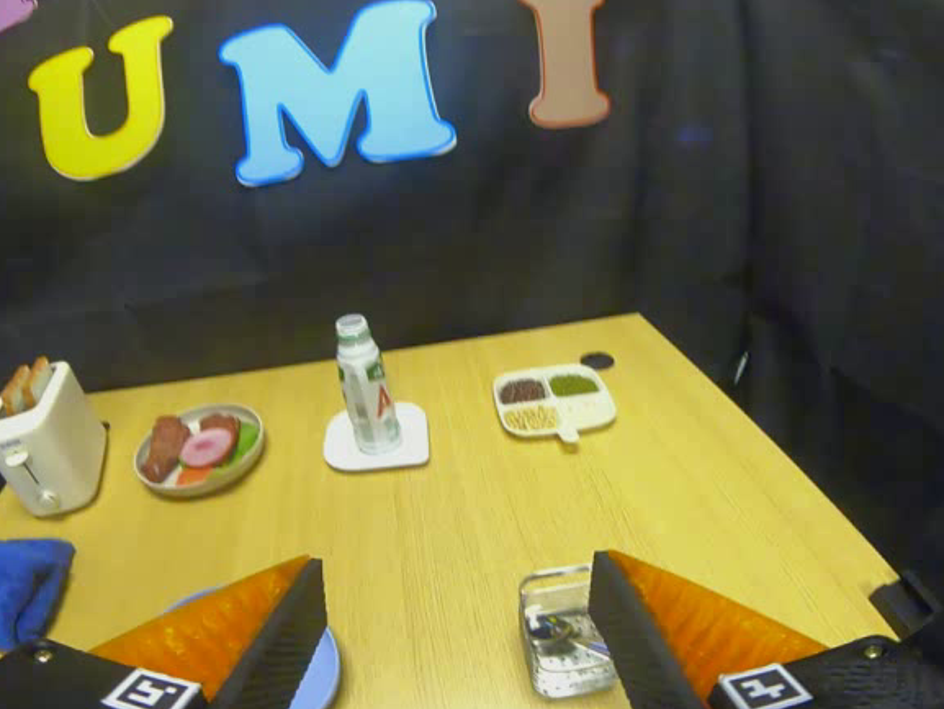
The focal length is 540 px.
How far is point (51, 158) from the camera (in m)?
0.658
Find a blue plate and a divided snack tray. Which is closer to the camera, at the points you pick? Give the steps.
Blue plate: pixel (324, 670), depth ≈ 37.1 cm
Divided snack tray: pixel (563, 413), depth ≈ 69.2 cm
Comparison: 37.1 < 69.2
Closer: blue plate
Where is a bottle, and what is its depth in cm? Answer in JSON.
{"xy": [360, 367], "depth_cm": 60.7}
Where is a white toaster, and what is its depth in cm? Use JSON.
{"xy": [48, 441], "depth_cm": 53.9}
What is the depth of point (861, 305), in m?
0.616
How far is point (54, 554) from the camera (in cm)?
46.5
